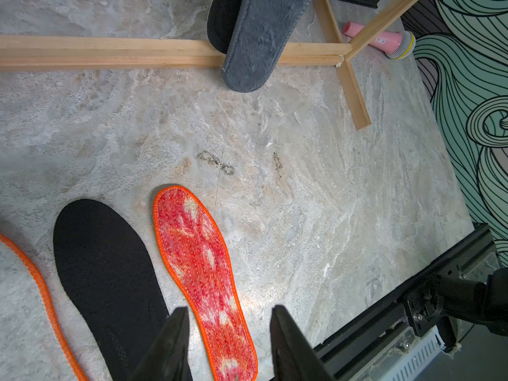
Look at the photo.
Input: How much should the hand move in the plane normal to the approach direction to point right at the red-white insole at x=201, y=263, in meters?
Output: To center the red-white insole at x=201, y=263 on the tool axis, the gripper moves 0.033 meters left and 0.098 meters down.
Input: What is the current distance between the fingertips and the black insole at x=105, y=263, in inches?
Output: Straight-line range from the fingertips to the black insole at x=105, y=263: 7.1 inches.
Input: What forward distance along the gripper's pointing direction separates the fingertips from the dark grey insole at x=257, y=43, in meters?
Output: For the fingertips to be even with the dark grey insole at x=257, y=43, the arm must advance 0.224 meters.
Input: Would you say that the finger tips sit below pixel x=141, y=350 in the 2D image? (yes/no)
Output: No.
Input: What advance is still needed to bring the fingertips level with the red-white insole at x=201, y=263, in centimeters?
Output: Along the gripper's pointing direction, the red-white insole at x=201, y=263 lies ahead of the fingertips by 13.2 centimeters.
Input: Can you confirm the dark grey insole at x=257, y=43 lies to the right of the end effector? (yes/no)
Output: Yes
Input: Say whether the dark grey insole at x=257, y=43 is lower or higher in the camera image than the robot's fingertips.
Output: The dark grey insole at x=257, y=43 is higher in the camera image.
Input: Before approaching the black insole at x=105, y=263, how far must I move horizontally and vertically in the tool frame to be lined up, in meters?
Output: Aligning the claw with the black insole at x=105, y=263 in the gripper's frame takes 0.128 meters left and 0.073 meters down.
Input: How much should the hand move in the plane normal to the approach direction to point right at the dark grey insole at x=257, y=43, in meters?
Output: To center the dark grey insole at x=257, y=43 on the tool axis, the gripper moves 0.033 meters right and 0.122 meters up.
